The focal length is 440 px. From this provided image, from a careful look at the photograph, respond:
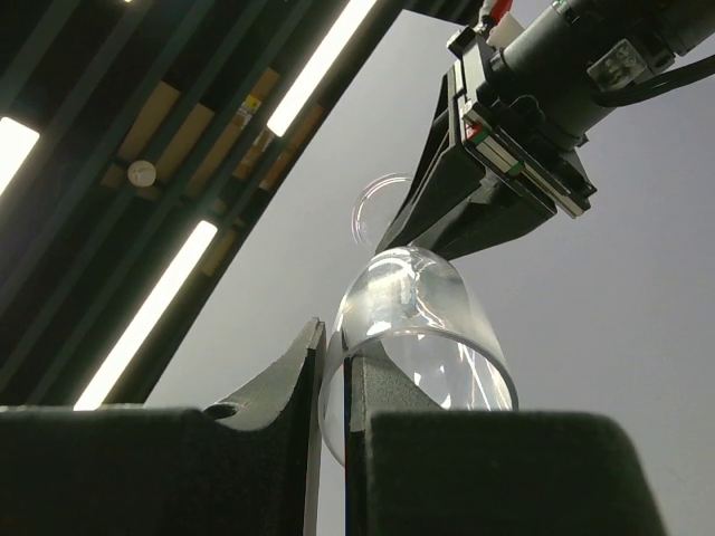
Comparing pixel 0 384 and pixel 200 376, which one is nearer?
pixel 200 376

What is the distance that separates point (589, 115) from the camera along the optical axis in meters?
0.20

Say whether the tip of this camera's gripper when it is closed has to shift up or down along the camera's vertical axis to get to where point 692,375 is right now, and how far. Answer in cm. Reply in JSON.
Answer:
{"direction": "down", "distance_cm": 11.7}

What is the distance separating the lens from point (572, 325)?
2.161ft

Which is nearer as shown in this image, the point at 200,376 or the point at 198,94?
the point at 200,376

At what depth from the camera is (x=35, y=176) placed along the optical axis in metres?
1.36

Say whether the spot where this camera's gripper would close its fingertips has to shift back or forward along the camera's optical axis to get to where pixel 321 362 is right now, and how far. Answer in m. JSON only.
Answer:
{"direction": "back", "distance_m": 0.040}

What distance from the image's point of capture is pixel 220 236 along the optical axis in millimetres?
1938

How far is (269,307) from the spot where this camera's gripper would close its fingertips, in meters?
0.80

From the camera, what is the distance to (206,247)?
6.170 ft

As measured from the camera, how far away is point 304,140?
6.557ft

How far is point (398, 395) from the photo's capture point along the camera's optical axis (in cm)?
8.3

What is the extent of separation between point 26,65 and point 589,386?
1.55 m

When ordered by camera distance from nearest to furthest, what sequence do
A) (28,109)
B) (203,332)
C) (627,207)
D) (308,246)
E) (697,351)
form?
1. (697,351)
2. (627,207)
3. (308,246)
4. (203,332)
5. (28,109)

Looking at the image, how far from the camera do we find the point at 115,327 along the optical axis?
180.7 cm

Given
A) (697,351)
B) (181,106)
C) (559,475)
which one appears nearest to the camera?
(559,475)

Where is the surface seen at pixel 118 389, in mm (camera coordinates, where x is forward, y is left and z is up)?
(1961, 1096, -520)

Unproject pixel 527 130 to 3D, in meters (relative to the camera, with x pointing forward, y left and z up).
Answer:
(0.194, -0.074, 0.064)

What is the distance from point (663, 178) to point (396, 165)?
447 mm

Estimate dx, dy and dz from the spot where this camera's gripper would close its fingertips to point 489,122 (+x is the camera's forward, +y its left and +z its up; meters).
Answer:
(0.035, -0.062, 0.083)

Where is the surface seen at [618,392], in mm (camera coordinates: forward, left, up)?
(610, -361, -167)

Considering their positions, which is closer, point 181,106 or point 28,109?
point 28,109

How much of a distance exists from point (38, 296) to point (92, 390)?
48.9 cm

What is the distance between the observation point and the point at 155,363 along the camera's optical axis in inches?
80.47

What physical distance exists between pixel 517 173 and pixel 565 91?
0.133ft

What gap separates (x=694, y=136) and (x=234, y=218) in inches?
64.61

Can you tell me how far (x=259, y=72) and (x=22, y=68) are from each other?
2.423ft
